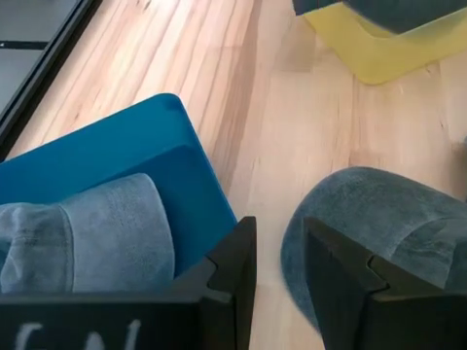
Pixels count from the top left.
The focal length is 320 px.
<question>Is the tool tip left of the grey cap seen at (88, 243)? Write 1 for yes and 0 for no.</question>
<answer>0</answer>
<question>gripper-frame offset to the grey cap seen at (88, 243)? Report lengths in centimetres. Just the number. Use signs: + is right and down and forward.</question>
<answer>[-14.0, 7.7, 11.8]</answer>
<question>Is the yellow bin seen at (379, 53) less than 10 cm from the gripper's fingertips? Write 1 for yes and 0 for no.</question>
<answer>0</answer>
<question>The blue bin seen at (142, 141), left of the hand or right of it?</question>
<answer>left</answer>
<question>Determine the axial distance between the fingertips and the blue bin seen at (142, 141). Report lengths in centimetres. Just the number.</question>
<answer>21.3</answer>
